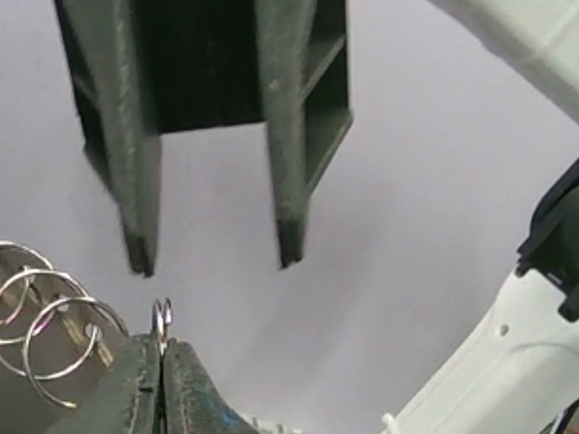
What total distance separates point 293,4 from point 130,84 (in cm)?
4.1

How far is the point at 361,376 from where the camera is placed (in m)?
0.781

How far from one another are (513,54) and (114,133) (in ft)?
0.759

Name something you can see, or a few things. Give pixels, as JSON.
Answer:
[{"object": "thin metal keyring", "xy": [162, 317]}]

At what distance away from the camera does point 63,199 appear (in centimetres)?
64.6

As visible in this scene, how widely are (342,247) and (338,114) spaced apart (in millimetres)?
503

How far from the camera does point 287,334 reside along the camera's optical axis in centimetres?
74.7

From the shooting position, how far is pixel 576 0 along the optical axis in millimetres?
329

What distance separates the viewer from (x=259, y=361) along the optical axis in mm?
756

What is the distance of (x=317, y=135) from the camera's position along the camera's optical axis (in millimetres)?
205

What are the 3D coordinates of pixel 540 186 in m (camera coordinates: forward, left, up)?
(0.717, -0.223, 0.026)

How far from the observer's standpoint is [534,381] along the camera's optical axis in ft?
1.366

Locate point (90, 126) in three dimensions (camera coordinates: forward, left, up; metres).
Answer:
(0.214, 0.058, 0.027)

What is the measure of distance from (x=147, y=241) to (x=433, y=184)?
0.567m

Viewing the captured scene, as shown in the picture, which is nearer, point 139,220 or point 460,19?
point 139,220

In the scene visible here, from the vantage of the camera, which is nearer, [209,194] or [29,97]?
[29,97]

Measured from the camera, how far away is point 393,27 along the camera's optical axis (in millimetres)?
642

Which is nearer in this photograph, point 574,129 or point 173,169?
point 173,169
